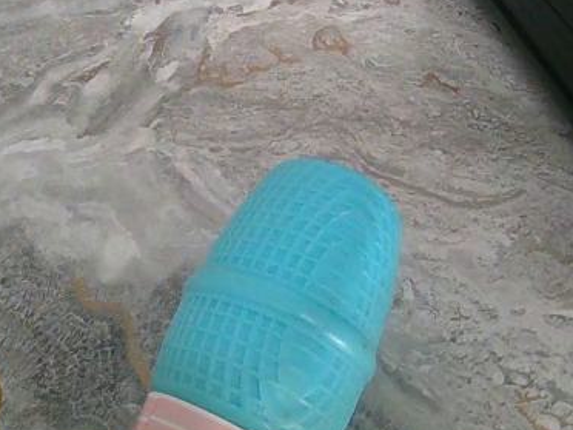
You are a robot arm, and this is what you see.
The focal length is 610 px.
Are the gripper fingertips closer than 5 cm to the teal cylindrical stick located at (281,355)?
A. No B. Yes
B. Yes
